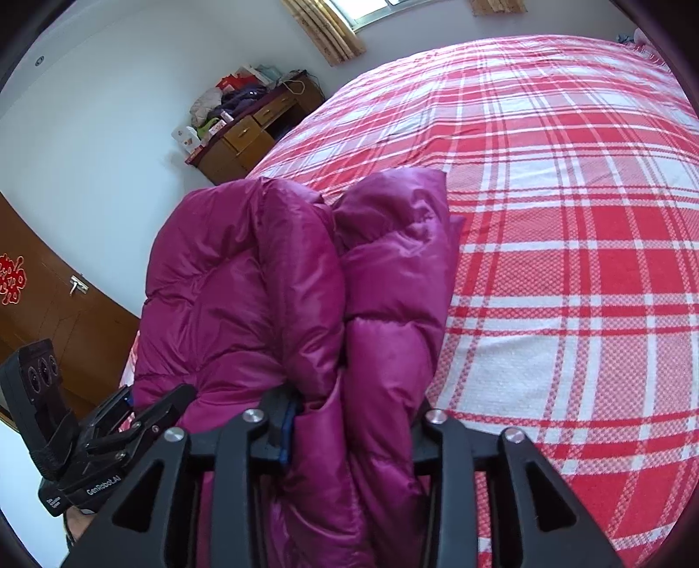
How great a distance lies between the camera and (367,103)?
46.4 cm

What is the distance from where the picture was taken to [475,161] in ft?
0.616

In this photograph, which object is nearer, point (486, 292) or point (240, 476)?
point (240, 476)

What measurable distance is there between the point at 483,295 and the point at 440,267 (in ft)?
0.143

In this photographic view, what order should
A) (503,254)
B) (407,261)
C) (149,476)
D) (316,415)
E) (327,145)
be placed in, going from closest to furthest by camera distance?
1. (149,476)
2. (316,415)
3. (407,261)
4. (503,254)
5. (327,145)

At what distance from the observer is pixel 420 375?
0.290ft

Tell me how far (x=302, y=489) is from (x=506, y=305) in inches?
4.99

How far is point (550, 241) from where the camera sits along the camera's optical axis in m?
0.120

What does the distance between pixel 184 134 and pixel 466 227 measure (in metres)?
2.225

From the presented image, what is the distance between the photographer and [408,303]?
0.100m

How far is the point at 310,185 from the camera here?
1.112 feet

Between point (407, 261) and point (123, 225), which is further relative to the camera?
point (123, 225)

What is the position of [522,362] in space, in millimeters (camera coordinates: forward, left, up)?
(103, -85, -29)

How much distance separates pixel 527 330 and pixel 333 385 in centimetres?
9.6

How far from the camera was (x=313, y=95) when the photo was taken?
1718 millimetres

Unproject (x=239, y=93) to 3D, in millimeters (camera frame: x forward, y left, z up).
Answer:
(1454, 770, 1548)

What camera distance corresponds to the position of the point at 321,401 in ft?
0.303
